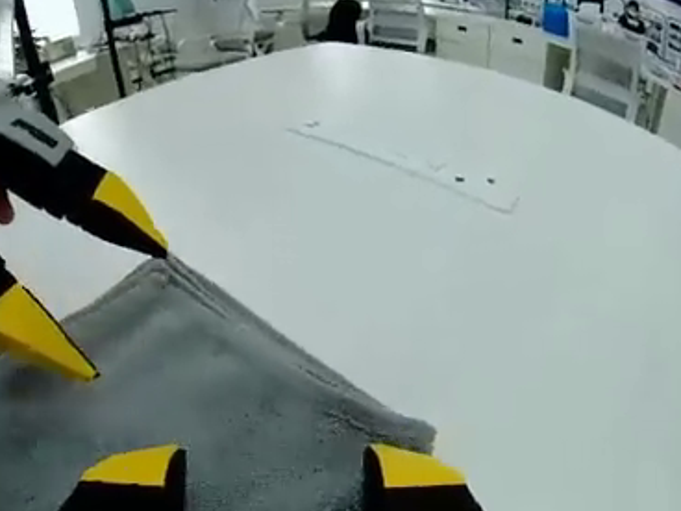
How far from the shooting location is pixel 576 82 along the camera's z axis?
6.195 ft

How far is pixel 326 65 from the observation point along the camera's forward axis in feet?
2.559

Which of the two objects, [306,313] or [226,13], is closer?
[306,313]

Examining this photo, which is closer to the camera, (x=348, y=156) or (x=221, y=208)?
(x=221, y=208)

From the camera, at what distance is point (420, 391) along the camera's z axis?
0.194 metres

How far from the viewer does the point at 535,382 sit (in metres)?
0.197

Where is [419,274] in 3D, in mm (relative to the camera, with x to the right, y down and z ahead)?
(54, 13, 264)

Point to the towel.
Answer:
(187, 400)

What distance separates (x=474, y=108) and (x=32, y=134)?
0.582m

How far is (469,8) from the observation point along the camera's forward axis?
456.7 centimetres

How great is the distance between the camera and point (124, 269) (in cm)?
26.2

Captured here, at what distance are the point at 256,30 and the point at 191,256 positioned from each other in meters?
3.576

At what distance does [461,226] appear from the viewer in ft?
1.017

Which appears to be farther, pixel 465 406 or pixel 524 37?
pixel 524 37

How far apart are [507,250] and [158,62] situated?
325.5 cm

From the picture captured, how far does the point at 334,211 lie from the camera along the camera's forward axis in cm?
32.1

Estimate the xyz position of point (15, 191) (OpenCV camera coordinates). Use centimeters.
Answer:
(-16.2, -3.6, 14.8)

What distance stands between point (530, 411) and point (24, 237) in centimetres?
44.4
